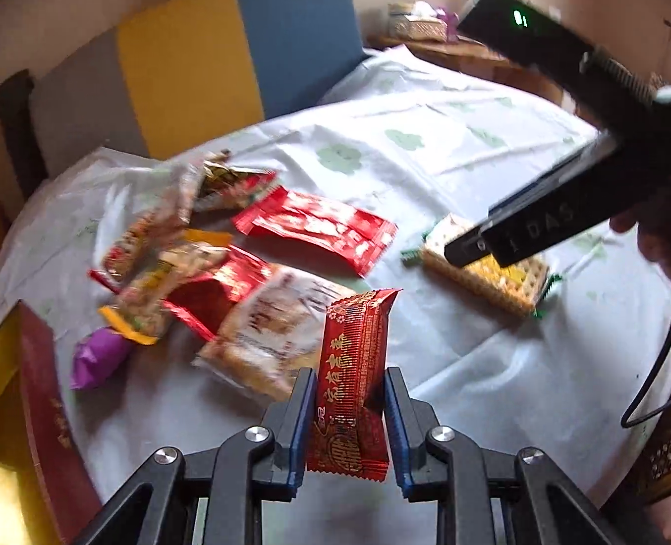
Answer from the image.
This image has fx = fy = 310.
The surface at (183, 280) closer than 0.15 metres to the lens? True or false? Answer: false
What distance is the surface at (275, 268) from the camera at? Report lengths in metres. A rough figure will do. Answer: 0.20 metres
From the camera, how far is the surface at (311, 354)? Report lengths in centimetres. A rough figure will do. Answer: 16 centimetres
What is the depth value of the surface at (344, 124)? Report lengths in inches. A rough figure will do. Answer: 15 inches
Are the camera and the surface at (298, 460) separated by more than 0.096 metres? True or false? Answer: false
